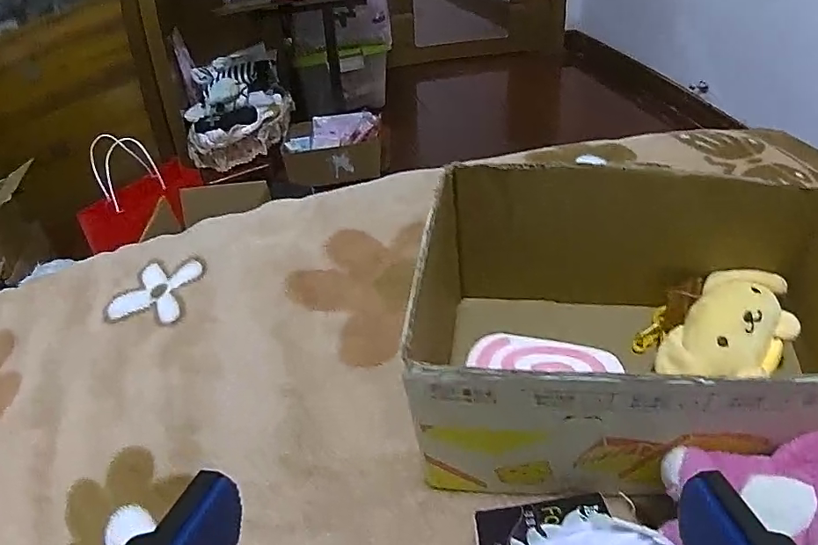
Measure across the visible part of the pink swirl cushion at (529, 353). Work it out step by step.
Physical size ≈ 7.6 cm
Endpoints: (470, 349), (618, 359)
Apparent size = √((618 − 470)² + (359 − 349)²) = 148 px
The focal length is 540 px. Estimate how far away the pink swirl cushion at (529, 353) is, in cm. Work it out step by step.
Depth = focal length × physical size ÷ apparent size = 540 × 7.6 ÷ 148 = 27.7 cm
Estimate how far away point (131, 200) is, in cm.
78.6
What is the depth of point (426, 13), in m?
1.838
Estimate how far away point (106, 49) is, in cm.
99.9
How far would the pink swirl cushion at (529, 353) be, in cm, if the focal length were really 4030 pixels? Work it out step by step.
Depth = focal length × physical size ÷ apparent size = 4030 × 7.6 ÷ 148 = 206.9 cm
